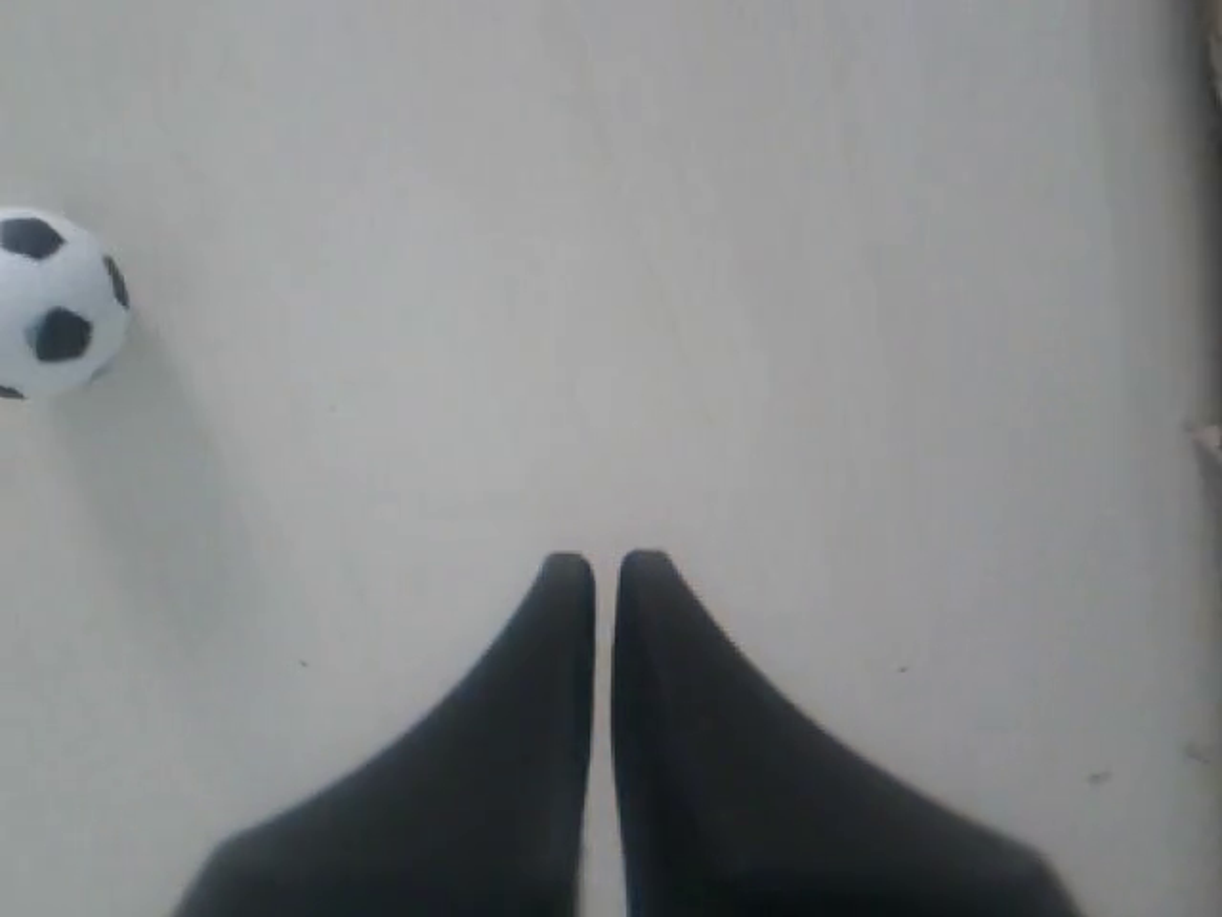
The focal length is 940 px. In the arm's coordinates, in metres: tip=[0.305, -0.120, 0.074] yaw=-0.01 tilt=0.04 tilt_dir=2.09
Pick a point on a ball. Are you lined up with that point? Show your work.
Ball: at (65, 310)
Going straight down, the gripper lands at: (622, 428)
Error right in the picture ≈ -0.097 m
Error up in the picture ≈ 0.032 m
Picture right, in the arm's axes = (cos(yaw), sin(yaw)) = (cos(-0.01), sin(-0.01)) = (1.000, -0.010)
Picture up, in the arm's axes = (-sin(yaw), cos(yaw)) = (0.010, 1.000)
Move = error right × picture right + error up × picture up = -0.097 × (1.000, -0.010) + 0.032 × (0.010, 1.000) = (-0.097, 0.033) m
Target = tip + move = (0.305, -0.120) + (-0.097, 0.033) = (0.208, -0.087) m
Length of the move = √((-0.097)² + 0.033²) = 0.102 m
Lined up (within 0.02 m)? 0.102 ≥ 0.02, so no
